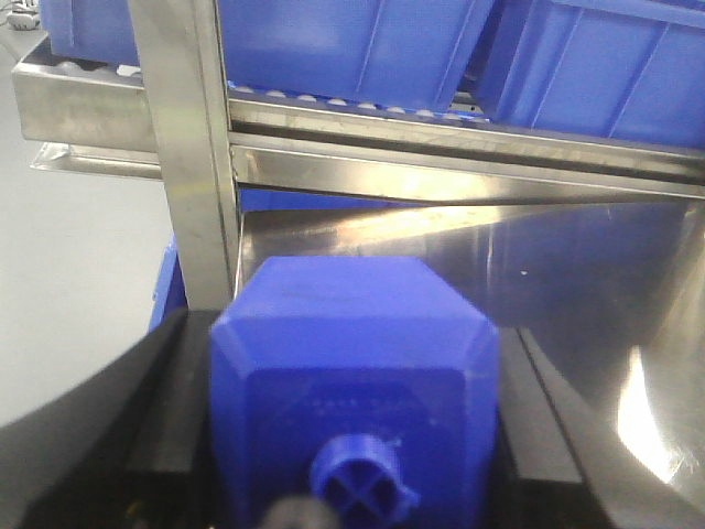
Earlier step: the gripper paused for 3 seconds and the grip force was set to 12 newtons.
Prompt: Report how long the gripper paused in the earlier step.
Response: 3 seconds

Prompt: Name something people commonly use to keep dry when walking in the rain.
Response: An umbrella

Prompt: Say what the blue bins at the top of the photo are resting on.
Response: A metal rack

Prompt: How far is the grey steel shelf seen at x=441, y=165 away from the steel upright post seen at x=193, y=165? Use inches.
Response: About 9.8 in.

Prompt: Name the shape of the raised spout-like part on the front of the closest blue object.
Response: Round

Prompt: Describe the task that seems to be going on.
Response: Gripping and moving a blue object

